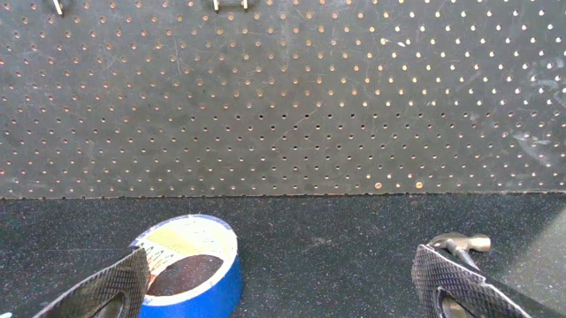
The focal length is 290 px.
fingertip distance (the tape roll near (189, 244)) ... 19.9 centimetres
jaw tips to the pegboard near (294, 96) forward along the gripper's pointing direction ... 23.6 centimetres
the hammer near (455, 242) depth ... 27.5 centimetres
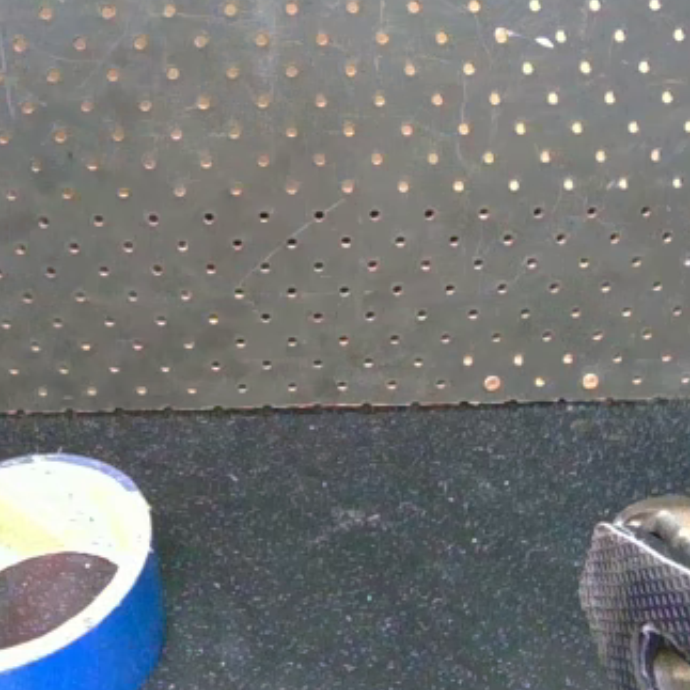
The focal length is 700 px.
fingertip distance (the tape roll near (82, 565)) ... 20.7 centimetres
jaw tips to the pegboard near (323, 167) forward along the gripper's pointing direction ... 23.6 centimetres
